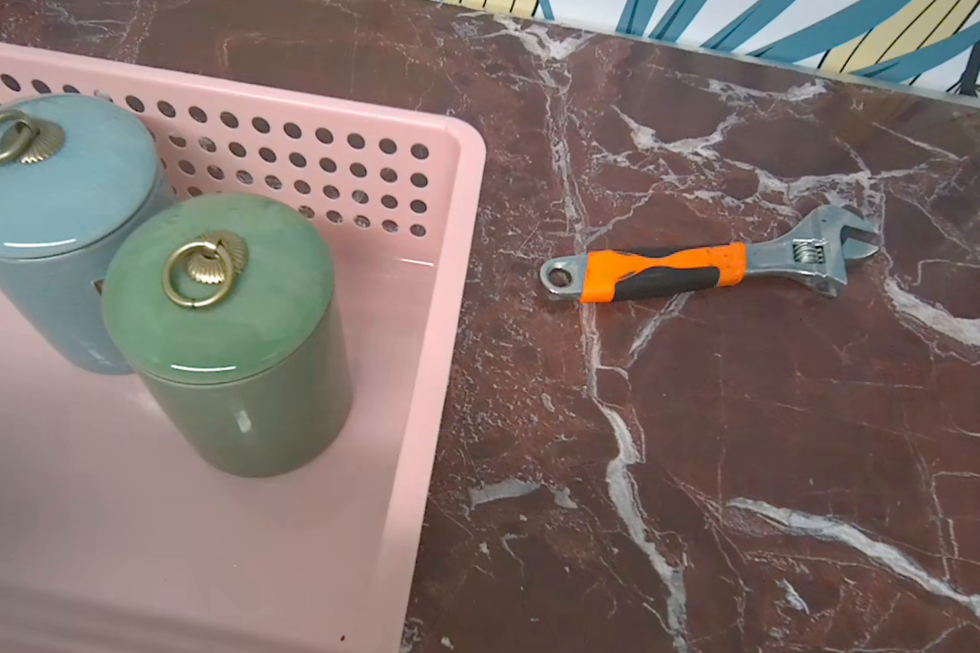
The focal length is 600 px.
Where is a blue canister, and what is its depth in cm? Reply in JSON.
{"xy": [46, 181], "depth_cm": 22.0}
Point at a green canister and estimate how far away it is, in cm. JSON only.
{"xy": [218, 289], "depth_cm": 20.0}
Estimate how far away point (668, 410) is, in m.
0.304
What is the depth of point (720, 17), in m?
0.457
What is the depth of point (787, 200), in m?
0.377
